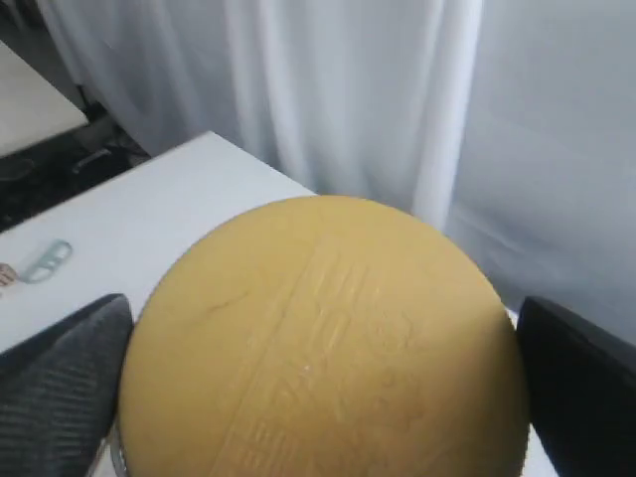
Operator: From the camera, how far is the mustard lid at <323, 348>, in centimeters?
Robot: 11.4 centimeters
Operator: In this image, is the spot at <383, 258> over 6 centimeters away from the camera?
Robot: yes
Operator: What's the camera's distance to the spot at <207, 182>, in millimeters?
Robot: 1056 millimeters
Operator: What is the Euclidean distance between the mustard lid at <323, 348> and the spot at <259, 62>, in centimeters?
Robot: 101.5 centimeters
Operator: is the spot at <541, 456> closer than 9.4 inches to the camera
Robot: no
